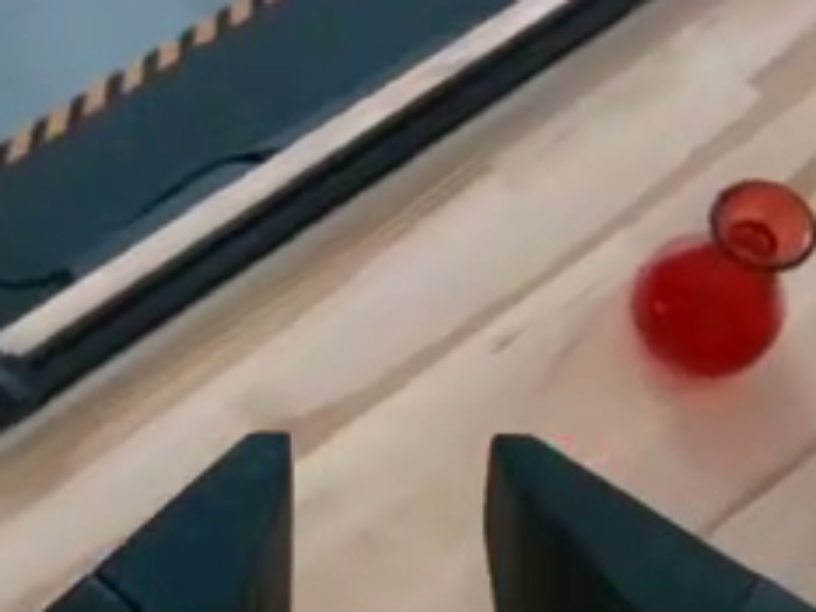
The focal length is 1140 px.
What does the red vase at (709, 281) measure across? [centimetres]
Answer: ~5.5 cm
